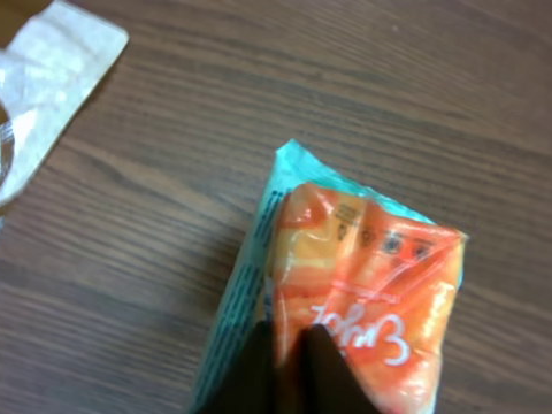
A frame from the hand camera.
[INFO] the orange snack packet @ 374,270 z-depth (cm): 9.4
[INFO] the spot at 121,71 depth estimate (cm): 22.7
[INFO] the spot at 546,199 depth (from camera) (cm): 26.7
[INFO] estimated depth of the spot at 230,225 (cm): 22.1
